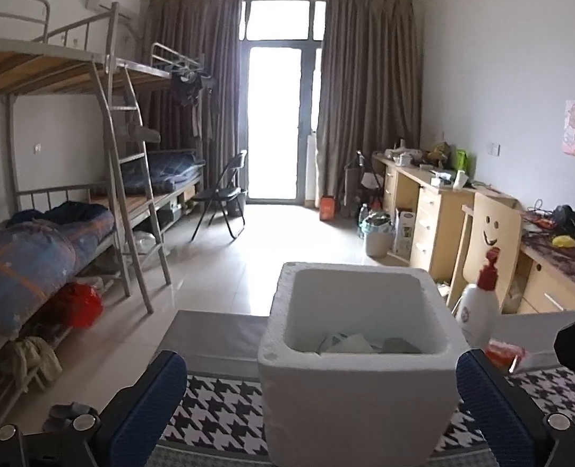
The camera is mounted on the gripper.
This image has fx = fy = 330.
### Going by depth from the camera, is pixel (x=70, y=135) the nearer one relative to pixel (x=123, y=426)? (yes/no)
no

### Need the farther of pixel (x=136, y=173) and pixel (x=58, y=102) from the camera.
pixel (x=136, y=173)

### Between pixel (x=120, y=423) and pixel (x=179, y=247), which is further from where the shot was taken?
pixel (x=179, y=247)

